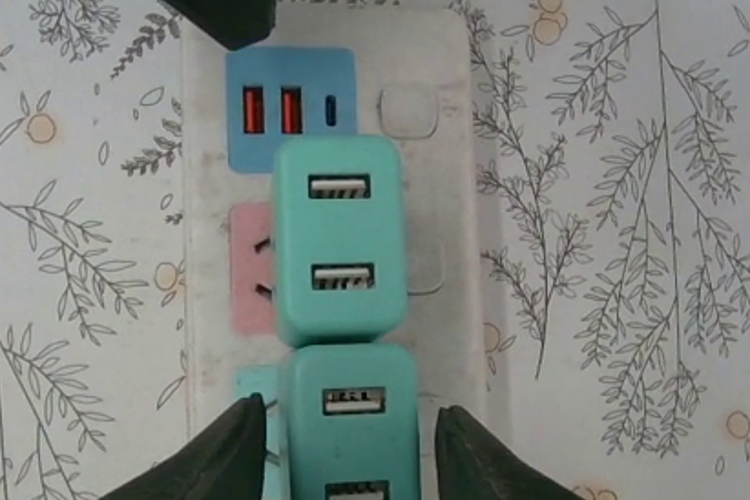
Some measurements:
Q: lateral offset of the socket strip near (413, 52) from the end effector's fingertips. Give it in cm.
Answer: right by 1.6
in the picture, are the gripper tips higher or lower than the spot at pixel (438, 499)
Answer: higher
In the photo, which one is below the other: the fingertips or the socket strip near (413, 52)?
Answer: the fingertips
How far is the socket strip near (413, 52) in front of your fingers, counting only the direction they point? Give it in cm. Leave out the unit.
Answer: 10.0
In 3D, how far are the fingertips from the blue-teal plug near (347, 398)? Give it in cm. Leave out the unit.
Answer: 1.1
